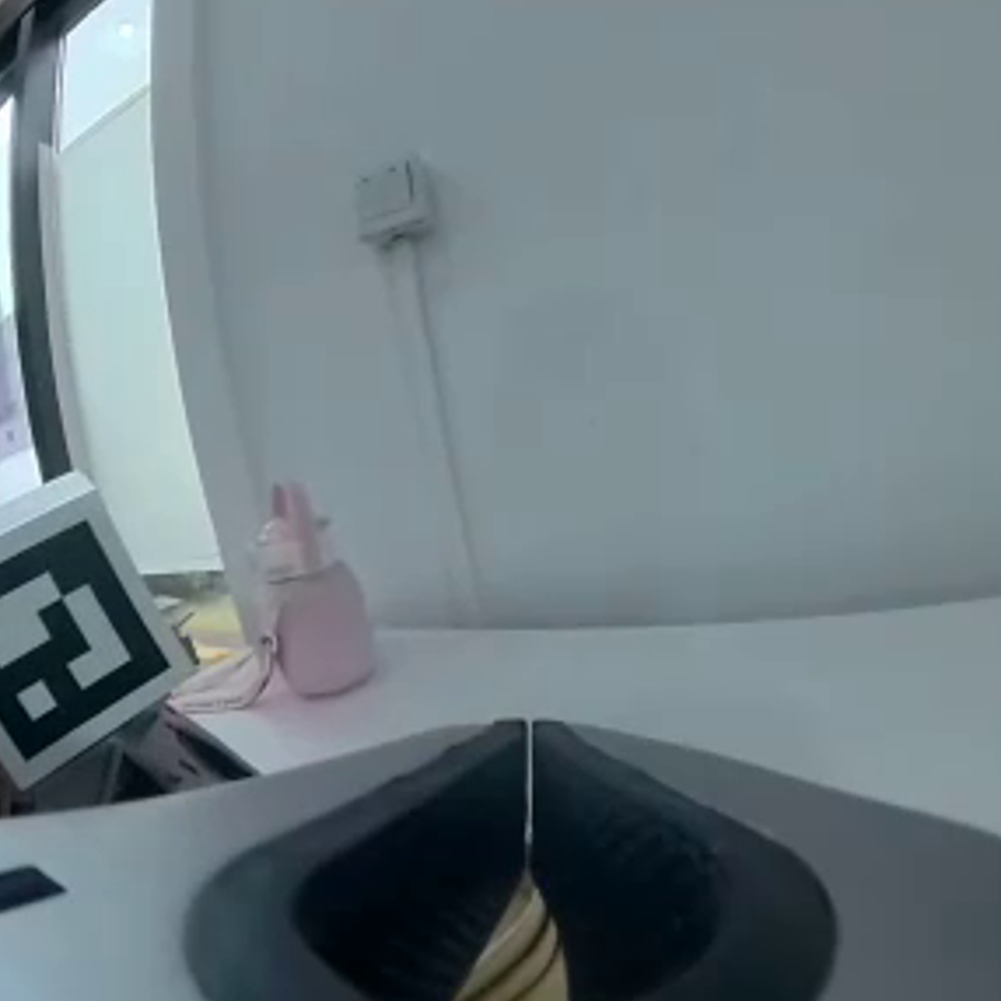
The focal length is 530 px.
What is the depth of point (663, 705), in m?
0.368
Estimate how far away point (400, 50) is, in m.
0.544
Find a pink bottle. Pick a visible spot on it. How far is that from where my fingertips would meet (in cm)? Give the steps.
Where the fingertips would meet: pixel (509, 707), depth ~ 10.7 cm
Pink bottle: pixel (320, 614), depth ~ 45.4 cm
Ahead = object depth - fingertip depth = 45.4 - 10.7 = 34.7 cm
Right of the fingertips ~ -19.6 cm
Down from the fingertips ~ 8.9 cm
Total distance = sqrt(ahead**2 + right**2 + down**2) = sqrt(34.7**2 + (-19.6)**2 + 8.9**2) = 40.8 cm
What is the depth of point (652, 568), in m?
0.572
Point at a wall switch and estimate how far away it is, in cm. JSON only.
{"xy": [390, 197], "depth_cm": 54.8}
